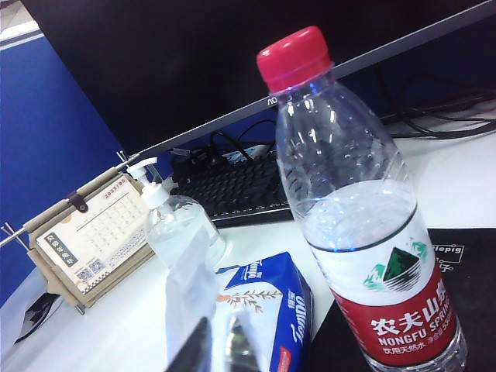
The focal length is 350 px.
Depth-wise, along the approach, the black keyboard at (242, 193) lies in front of the fingers by 15.1 inches.
The straight-line distance between the gripper tips and the bottle at (352, 199) is 3.6 inches.
